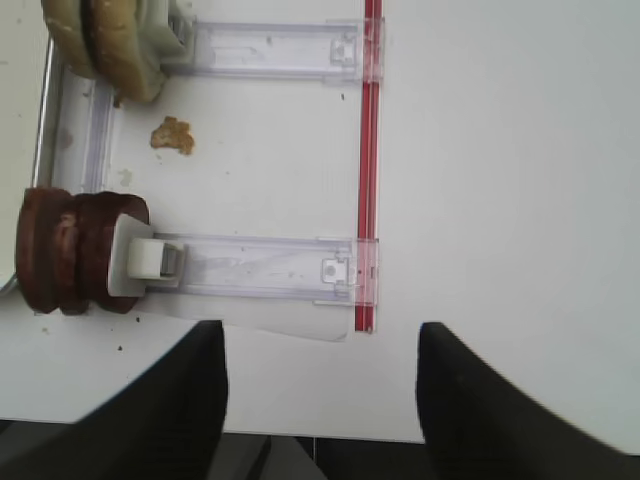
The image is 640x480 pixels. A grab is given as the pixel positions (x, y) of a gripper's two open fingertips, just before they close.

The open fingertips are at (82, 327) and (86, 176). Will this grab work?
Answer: Yes

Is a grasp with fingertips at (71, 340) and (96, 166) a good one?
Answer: Yes

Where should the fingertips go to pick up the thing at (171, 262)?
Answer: [[38, 319], [162, 203]]

